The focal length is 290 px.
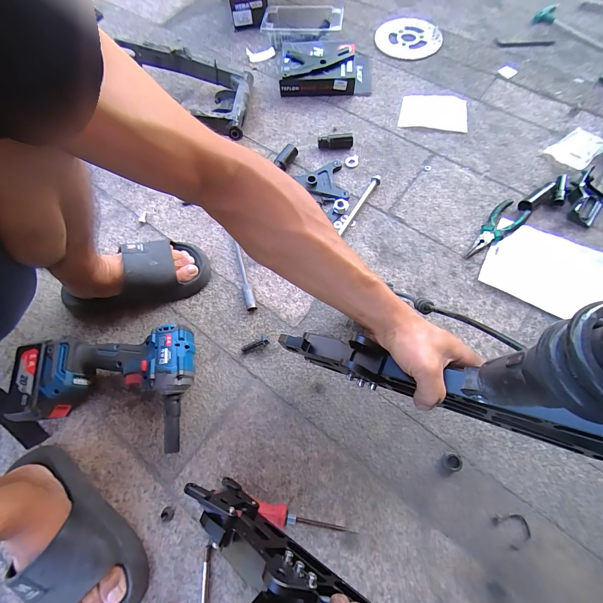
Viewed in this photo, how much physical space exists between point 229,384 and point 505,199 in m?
0.634

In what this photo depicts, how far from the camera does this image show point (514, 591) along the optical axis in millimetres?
368

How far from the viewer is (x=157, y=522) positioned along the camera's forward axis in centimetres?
40.9

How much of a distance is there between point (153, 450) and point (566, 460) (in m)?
0.601

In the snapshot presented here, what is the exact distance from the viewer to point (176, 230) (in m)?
0.580

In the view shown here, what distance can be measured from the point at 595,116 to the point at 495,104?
8.11 inches

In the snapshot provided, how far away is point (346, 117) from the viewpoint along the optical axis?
2.202 feet

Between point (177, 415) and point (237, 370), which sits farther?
point (237, 370)

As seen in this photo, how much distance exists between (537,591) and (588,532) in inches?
4.10

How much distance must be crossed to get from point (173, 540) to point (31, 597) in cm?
15.3

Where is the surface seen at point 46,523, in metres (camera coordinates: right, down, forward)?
(-0.311, 0.271, 0.353)

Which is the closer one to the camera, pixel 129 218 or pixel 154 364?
pixel 154 364

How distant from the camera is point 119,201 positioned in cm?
61.0

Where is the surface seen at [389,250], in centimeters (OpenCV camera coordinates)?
(16.6, -9.6, 54.7)

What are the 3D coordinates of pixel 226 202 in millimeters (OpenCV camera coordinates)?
(-65, -87, 252)

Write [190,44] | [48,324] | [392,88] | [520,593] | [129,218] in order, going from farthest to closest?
1. [190,44]
2. [392,88]
3. [129,218]
4. [48,324]
5. [520,593]

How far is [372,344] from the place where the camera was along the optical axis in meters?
0.306

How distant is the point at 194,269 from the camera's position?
1.703 feet

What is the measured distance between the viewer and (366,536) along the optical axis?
394mm

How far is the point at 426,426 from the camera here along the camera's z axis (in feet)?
1.433

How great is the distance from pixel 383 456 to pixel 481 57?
95.6cm

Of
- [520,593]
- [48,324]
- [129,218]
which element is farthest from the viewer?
[129,218]

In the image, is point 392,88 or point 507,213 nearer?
point 507,213
